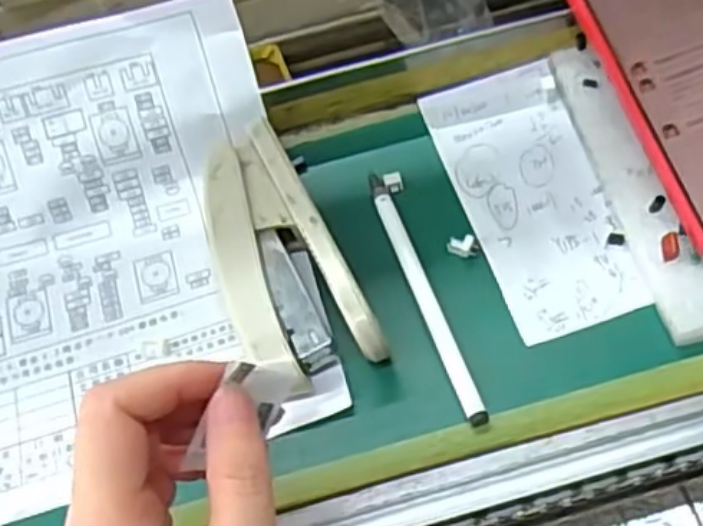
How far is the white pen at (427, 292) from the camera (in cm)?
35.0
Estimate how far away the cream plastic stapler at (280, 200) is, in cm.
34.7
